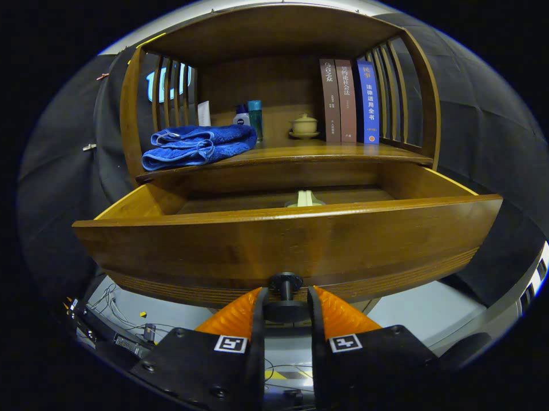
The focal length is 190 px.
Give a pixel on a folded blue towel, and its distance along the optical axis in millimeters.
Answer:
[198, 146], 247 millimeters

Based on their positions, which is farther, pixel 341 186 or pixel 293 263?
pixel 341 186

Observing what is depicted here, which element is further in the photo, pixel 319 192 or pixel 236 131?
pixel 319 192

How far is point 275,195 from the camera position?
1.249 feet

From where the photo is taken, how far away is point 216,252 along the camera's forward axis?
13.4 cm

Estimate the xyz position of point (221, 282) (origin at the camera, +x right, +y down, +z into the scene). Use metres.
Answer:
(-0.047, 0.076, 0.145)

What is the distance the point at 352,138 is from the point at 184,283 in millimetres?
450

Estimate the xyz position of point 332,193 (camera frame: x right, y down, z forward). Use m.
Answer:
(0.114, -0.027, 0.358)

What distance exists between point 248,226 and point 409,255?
0.141 metres

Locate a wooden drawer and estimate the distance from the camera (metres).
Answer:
(285, 240), 0.127 metres

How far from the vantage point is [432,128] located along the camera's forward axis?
20.1 centimetres

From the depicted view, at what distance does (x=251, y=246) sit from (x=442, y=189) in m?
0.266

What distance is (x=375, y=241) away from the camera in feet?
0.412

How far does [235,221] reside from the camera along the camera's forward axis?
4.85 inches

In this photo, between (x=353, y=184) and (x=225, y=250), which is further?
(x=353, y=184)

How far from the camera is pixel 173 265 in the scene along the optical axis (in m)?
0.142

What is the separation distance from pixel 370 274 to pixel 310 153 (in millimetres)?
200

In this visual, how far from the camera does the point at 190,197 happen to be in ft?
1.343

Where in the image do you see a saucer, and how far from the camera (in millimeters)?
[305,135], 453 millimeters

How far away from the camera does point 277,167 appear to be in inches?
14.71
